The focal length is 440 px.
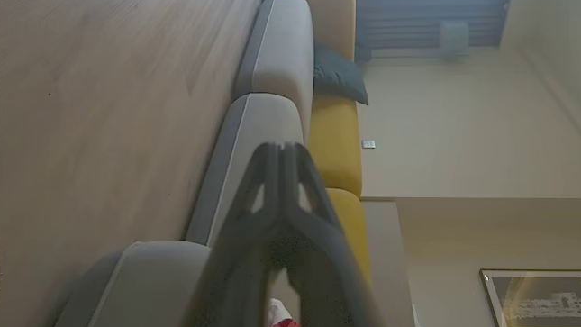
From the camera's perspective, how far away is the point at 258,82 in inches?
80.72

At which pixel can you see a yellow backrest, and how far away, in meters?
(331, 15), 2.967 meters

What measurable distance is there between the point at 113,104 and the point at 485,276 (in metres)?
2.321

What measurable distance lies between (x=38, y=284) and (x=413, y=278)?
2.186 meters

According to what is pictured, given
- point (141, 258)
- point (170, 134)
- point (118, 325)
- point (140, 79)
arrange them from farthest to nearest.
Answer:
point (170, 134), point (140, 79), point (141, 258), point (118, 325)

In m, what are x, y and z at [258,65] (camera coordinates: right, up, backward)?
(-0.159, 0.481, -2.107)

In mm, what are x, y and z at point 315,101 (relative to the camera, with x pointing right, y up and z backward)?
(156, 401, -2794)

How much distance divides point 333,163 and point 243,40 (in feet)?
2.738

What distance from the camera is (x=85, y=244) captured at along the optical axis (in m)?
0.911

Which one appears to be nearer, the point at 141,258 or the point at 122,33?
the point at 141,258

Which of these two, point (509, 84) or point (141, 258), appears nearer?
point (141, 258)

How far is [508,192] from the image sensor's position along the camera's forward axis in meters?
2.686

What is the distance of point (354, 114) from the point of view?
2.774 metres

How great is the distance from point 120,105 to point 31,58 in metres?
0.317

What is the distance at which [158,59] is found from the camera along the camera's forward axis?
1.235 metres

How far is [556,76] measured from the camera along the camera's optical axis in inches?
140.42

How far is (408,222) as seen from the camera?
2797 millimetres

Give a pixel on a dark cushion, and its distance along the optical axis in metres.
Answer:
(340, 77), 2.877 metres

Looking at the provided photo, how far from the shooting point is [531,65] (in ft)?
12.384
